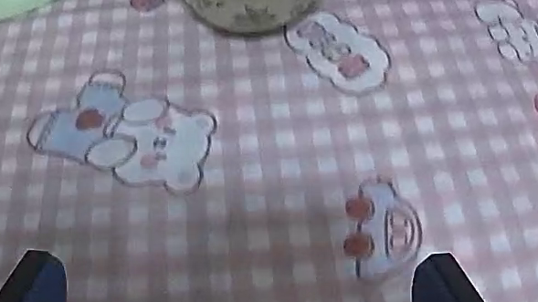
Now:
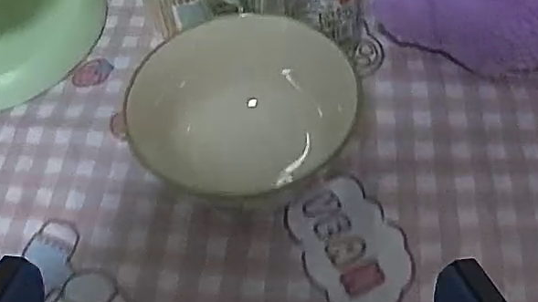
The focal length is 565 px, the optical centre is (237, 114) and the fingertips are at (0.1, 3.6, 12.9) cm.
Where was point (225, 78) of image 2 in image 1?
out of view
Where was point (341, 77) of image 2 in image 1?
out of view
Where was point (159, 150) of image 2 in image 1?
out of view
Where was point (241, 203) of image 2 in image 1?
[255, 25]
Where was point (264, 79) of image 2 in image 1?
out of view
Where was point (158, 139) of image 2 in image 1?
out of view
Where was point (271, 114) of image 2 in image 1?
out of view
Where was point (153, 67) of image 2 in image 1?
out of view
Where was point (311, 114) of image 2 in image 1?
out of view
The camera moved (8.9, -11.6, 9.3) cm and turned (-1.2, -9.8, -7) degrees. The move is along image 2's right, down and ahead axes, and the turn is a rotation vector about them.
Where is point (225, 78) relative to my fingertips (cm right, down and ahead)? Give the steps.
Match in image 1: out of view, so can't triangulate
Estimated depth ≈ 33.4 cm
Right of the camera = (x - centre x) × depth / focal length = (225 - 237) × 33.4 / 565 = -0.7 cm
Down from the camera = (y - centre y) × depth / focal length = (78 - 114) × 33.4 / 565 = -2.1 cm
From the fingertips = (right, down, depth) - fingertips = (-0.7, -2.1, 33.4) - (0.1, 3.6, 12.9) = (-0.8, -5.7, 20.5) cm
Between the fingers? no
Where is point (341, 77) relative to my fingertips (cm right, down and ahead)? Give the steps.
Match in image 1: out of view, so can't triangulate
Estimated depth ≈ 29.8 cm
Right of the camera = (x - centre x) × depth / focal length = (341 - 237) × 29.8 / 565 = 5.5 cm
Down from the camera = (y - centre y) × depth / focal length = (77 - 114) × 29.8 / 565 = -2.0 cm
From the fingertips = (right, down, depth) - fingertips = (5.5, -2.0, 29.8) - (0.1, 3.6, 12.9) = (5.4, -5.6, 16.9) cm
Between the fingers? no
